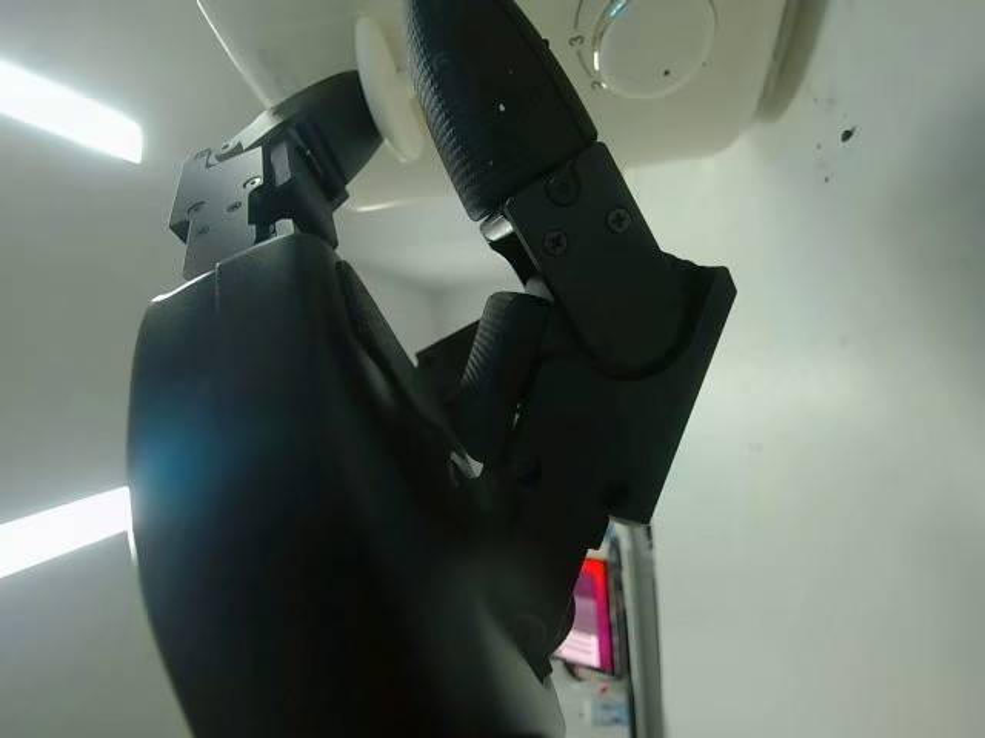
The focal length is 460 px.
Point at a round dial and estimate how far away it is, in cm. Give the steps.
Location: (661, 43)
Edges: (593, 49), (710, 49)
Size in pixels = 710 - 593 = 117 px
Physical size ≈ 2.9 cm
Depth = focal length × physical size / size in pixels = 460 × 2.9 / 117 = 11.4 cm
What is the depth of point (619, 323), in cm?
7.2
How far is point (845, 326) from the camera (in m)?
0.124
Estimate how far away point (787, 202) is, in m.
0.152
